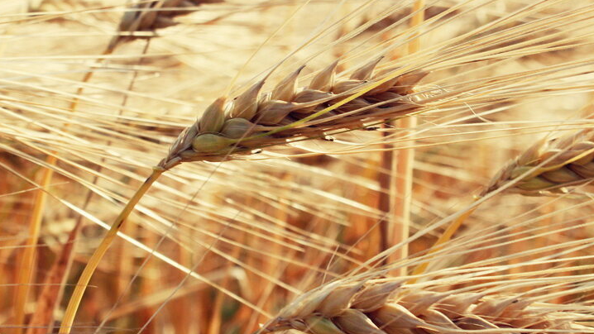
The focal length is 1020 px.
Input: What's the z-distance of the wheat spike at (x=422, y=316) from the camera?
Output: I'd estimate 259 mm.
